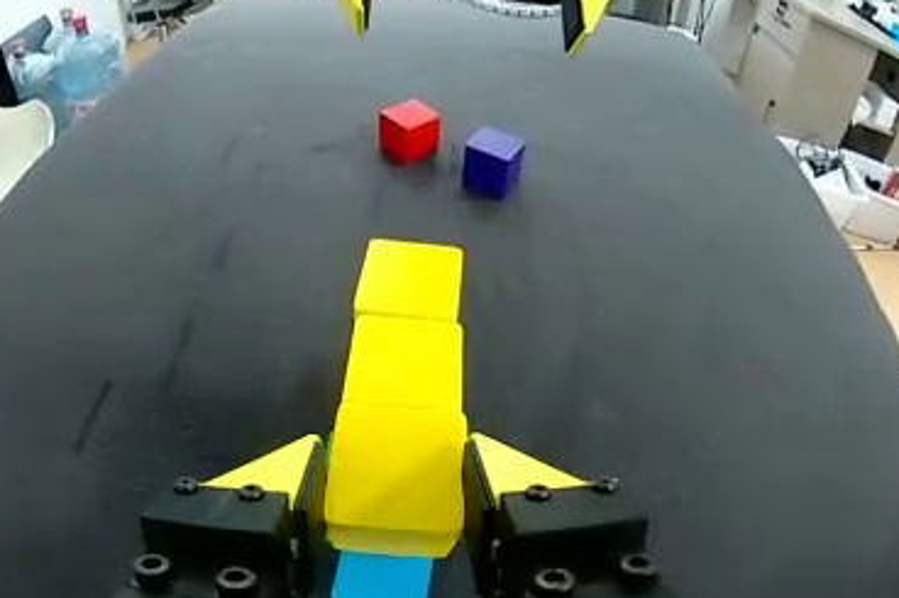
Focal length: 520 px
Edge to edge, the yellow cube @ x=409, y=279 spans 30 mm.
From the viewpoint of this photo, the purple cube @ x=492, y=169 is 319 mm away.
